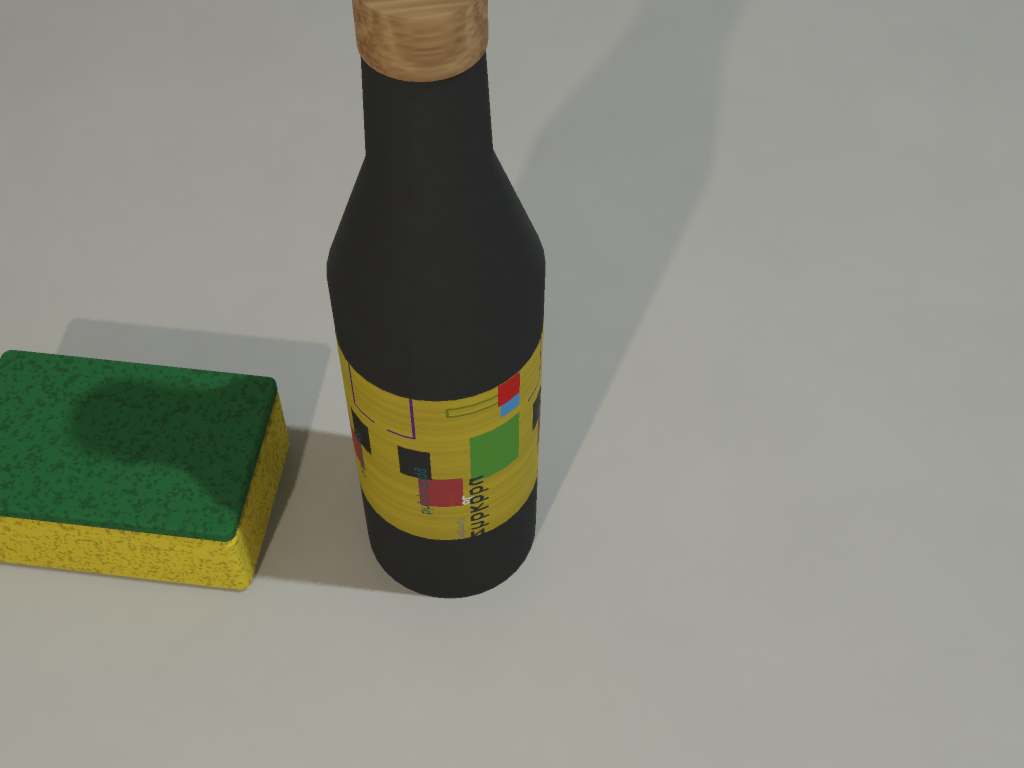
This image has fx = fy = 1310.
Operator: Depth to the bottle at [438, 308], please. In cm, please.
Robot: 33.5 centimetres
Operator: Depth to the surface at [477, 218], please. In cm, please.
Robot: 32.6 centimetres
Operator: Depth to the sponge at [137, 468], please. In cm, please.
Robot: 43.6 centimetres
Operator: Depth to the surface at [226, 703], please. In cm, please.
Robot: 42.9 centimetres
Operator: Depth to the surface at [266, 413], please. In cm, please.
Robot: 45.1 centimetres
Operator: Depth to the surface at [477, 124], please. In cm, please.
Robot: 30.8 centimetres
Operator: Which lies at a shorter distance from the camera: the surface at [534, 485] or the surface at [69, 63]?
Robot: The surface at [534, 485]
